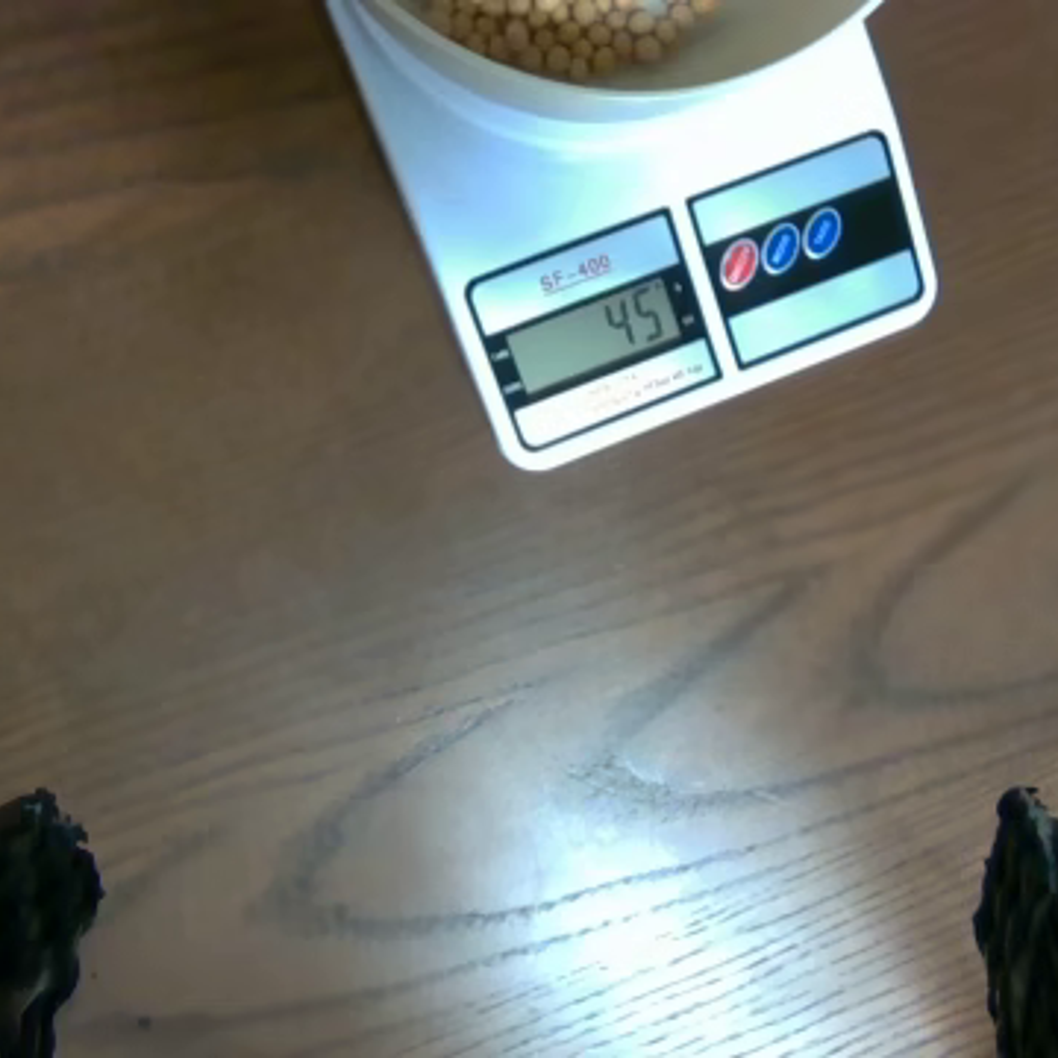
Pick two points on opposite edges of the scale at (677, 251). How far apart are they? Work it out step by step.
Actual span: about 15.0 cm
Opposite edges: (422, 242), (877, 65)
Apparent span = sqrt((877 - 422)^2 + (242 - 65)^2) = 488 px
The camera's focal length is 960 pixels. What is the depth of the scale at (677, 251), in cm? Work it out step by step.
Depth = focal length * actual span / apparent span = 960 * 15.0 / 488 = 29.5 cm
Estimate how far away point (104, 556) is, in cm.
29.7
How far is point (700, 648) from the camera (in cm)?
32.2
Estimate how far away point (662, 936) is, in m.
0.329
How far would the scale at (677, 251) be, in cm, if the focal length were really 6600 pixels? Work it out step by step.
Depth = focal length * actual span / apparent span = 6600 * 15.0 / 488 = 202.9 cm
